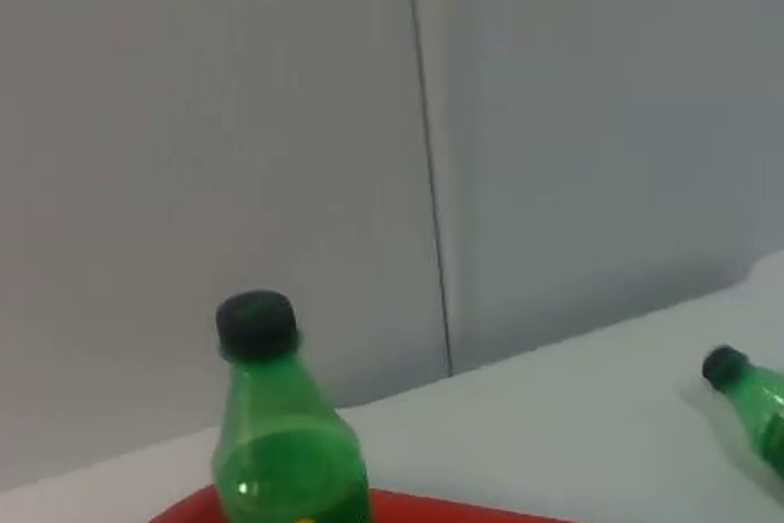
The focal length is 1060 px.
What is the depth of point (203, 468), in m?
0.707
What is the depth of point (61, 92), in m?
0.575
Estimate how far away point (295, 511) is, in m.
0.437
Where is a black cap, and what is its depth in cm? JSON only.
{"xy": [257, 326], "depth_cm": 40.4}
